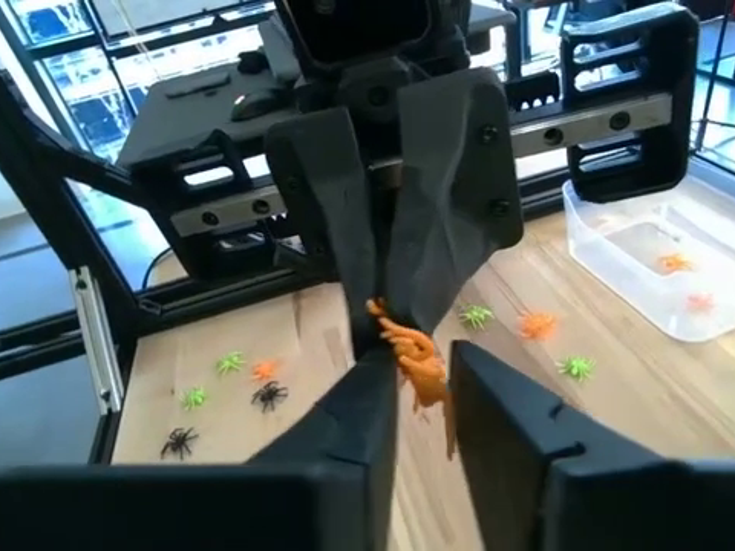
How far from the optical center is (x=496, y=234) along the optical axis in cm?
16.0

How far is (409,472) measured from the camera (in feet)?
1.257

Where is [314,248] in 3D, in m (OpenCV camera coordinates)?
(-0.018, -0.009, 0.168)

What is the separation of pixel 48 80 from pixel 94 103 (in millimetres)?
256

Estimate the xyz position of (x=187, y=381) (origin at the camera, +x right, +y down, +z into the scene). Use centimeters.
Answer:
(-18.4, 10.9, 51.3)

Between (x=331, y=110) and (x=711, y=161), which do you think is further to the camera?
(x=711, y=161)

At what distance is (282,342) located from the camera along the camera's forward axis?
1.749 ft

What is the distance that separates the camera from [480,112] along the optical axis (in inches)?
5.49

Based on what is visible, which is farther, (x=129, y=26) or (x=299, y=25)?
(x=129, y=26)

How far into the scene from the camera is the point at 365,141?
0.555 ft

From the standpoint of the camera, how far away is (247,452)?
0.429m

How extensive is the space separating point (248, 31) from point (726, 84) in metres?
2.778

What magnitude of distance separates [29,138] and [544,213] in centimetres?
55.8

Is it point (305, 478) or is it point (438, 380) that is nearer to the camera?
point (305, 478)

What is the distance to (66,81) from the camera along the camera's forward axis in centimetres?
294.4

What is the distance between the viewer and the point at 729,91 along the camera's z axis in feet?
8.953

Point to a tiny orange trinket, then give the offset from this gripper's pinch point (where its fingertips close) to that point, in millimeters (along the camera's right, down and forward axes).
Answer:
(412, 354), offset (-4, -3, -9)

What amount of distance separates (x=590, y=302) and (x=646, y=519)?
490mm
